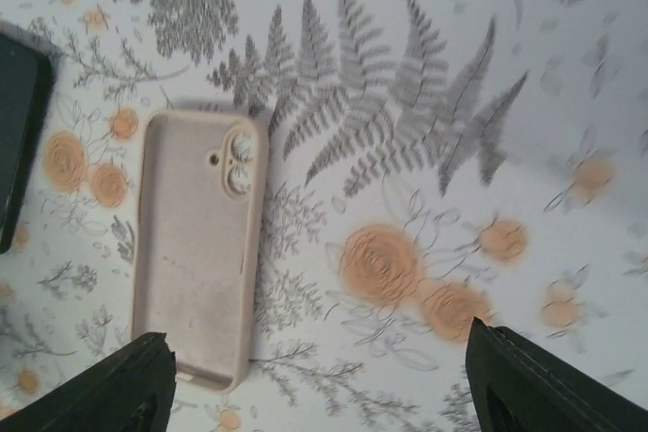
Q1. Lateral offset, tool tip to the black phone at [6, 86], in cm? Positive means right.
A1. -21.3

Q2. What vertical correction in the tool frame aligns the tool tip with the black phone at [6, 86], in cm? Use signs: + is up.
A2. +3.3

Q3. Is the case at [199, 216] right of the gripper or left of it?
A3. left

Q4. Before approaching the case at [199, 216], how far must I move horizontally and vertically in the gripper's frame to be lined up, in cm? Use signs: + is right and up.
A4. (-7.3, -3.0)

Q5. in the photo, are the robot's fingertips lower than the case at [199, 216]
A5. yes

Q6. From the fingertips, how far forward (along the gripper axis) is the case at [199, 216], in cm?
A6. 13.2

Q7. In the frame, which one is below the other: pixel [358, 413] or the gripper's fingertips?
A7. pixel [358, 413]

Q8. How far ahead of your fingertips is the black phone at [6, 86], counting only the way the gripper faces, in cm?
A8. 19.3

